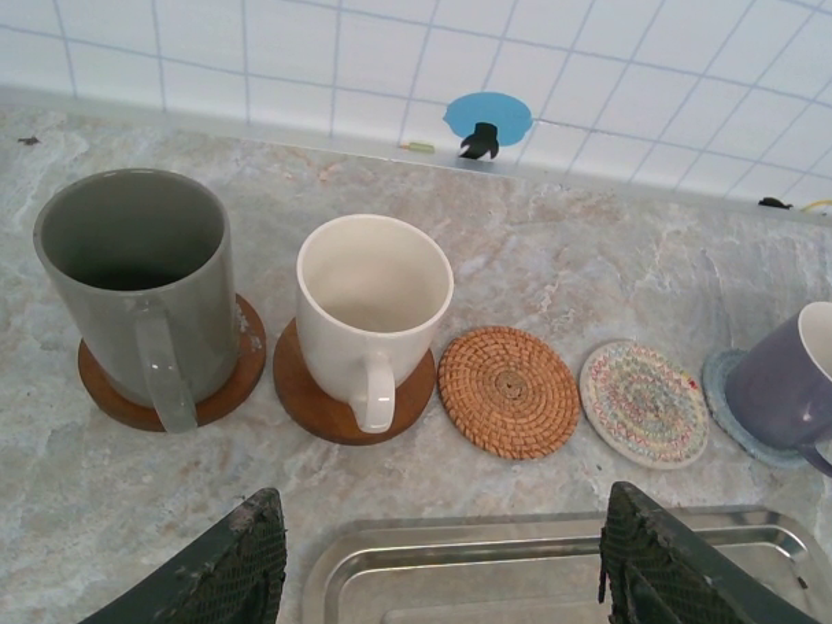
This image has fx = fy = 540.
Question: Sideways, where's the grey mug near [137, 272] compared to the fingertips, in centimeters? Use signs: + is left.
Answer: +17.2

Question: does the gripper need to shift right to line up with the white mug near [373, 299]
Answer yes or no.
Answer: no

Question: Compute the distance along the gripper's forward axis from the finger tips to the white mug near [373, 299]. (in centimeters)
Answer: 23.8

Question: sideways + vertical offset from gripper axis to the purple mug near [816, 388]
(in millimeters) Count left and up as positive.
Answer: (-250, -125)

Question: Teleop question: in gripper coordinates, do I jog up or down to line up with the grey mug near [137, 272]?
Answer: down

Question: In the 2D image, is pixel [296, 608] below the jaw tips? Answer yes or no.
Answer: yes

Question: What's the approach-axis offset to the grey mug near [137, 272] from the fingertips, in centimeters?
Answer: 21.3

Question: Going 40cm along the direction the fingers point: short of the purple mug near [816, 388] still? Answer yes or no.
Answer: no

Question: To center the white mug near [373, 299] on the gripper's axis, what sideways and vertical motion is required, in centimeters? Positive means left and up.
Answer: (+4.2, -6.6)

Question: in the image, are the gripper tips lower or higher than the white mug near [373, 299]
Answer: lower

